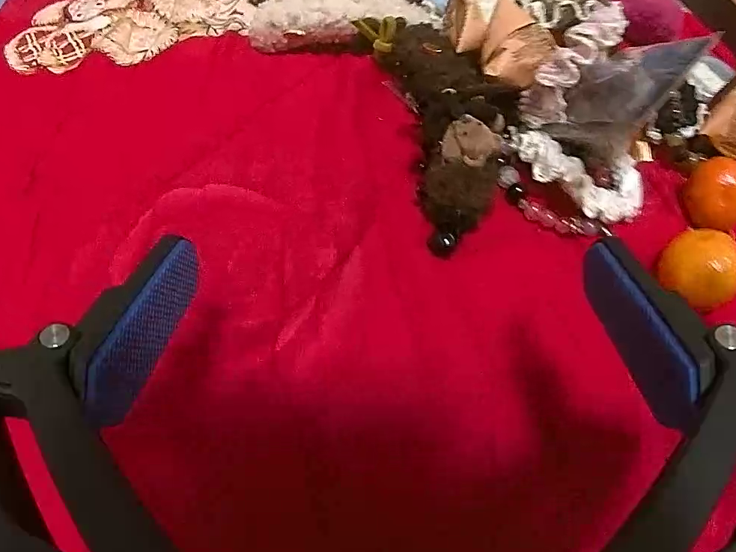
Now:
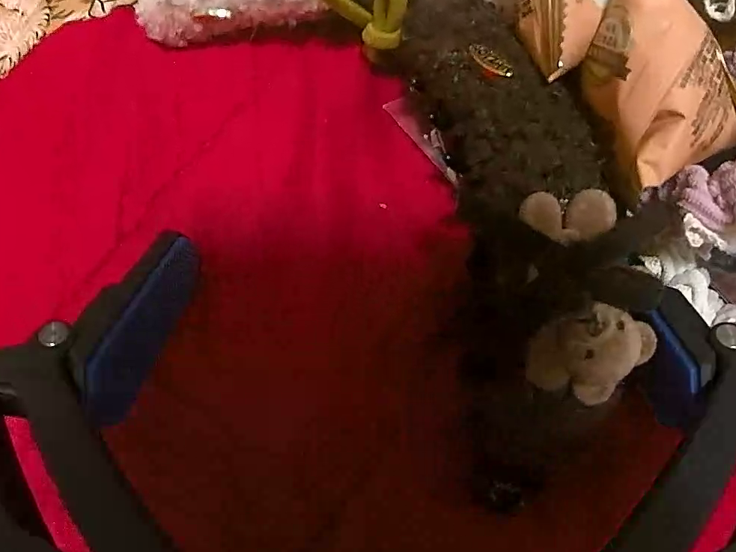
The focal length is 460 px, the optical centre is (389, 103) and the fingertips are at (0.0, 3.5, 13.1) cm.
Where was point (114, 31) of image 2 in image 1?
[227, 43]
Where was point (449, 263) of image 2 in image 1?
[413, 144]
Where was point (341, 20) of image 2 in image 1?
[363, 38]
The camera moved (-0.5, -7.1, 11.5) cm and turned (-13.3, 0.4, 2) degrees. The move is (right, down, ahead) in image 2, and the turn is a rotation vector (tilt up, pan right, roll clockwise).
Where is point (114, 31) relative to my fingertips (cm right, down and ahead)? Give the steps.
Same point in image 1: (227, 43)
Lens distortion: too large to triangulate
Estimated depth: about 14.7 cm
Right of the camera: about -10.2 cm
Down from the camera: about -2.6 cm
From the fingertips = (right, down, depth) - fingertips = (-10.2, -2.6, 14.7) - (0.0, 3.5, 13.1) = (-10.2, -6.1, 1.6) cm
If I closed now, would that point be between the fingertips? no
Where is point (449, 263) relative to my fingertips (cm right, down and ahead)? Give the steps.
Same point in image 1: (413, 144)
Lens distortion: small
Corrected for the turn = (413, 144) rotated by (13.3, -0.4, -2) degrees = (409, 36)
Parallax in y = 36 - 263 = -227 px
Pixels from centre = 36 - 103 = -67 px
Depth = (focal length * move down - pixels from centre * move ahead) / parallax = (460 * (-7.1) - (-67) * 11.5) / (-227) = (-3266 - (-770.5)) / (-227) = -2495.5 / (-227) = 11.0 cm
Right of the camera: about 1.5 cm
Down from the camera: about 4.0 cm
From the fingertips = (right, down, depth) - fingertips = (1.5, 4.0, 11.0) - (0.0, 3.5, 13.1) = (1.5, 0.5, -2.1) cm
If I closed now, would that point be between the fingertips? yes
